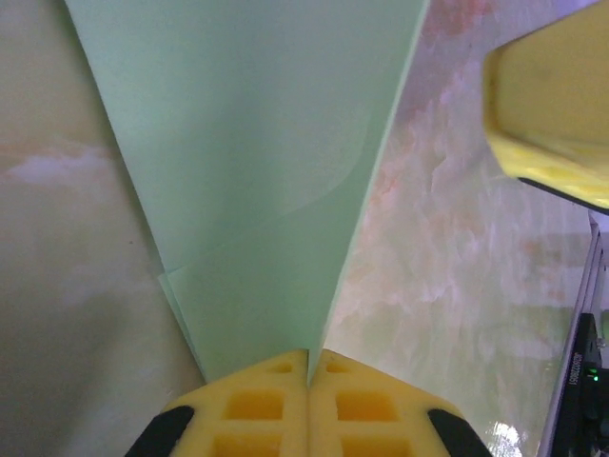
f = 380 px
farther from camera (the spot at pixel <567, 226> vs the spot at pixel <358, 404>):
The spot at pixel <567, 226>
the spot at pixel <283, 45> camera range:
9.6 cm
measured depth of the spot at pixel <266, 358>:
9.1 cm
